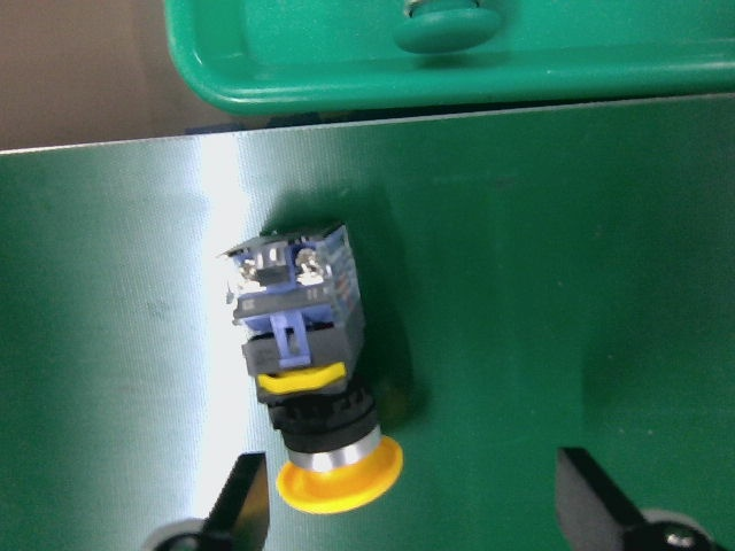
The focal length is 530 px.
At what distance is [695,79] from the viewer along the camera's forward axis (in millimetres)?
182

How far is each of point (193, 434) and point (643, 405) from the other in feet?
0.47

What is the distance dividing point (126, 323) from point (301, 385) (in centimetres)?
6.8

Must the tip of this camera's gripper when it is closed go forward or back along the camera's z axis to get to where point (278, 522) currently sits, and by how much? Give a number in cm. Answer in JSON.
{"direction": "forward", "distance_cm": 2.0}

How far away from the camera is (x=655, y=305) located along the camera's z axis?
0.15 metres

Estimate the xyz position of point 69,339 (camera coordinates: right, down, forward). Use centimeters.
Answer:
(-9.9, 2.1, 17.6)

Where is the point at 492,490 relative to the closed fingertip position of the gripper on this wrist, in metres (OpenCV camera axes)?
(0.027, 0.011, 0.011)

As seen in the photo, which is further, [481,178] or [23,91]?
[23,91]

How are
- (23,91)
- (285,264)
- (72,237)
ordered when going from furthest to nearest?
(23,91), (72,237), (285,264)

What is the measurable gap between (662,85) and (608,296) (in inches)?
3.28

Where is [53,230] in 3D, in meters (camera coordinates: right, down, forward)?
(-0.100, -0.014, 0.169)

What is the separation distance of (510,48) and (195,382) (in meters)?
0.17

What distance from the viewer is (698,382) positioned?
158 mm

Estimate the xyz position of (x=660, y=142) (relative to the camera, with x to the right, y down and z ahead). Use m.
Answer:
(0.080, -0.037, 0.147)

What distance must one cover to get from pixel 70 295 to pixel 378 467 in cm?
11.3

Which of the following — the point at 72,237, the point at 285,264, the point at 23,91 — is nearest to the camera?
the point at 285,264

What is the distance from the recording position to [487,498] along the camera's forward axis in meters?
0.17

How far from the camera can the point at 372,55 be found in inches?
8.47

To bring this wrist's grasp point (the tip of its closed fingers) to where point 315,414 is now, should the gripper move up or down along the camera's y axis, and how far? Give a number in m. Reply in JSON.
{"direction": "up", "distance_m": 0.020}

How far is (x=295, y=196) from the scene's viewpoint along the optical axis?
16.0 cm

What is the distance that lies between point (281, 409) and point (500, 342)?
0.07 metres

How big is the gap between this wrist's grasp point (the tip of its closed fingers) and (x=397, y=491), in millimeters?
20

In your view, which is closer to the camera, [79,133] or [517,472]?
[517,472]

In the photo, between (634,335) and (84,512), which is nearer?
(634,335)

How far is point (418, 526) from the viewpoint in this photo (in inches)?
6.94

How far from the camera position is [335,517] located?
0.18 meters

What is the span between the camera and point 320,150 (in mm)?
156
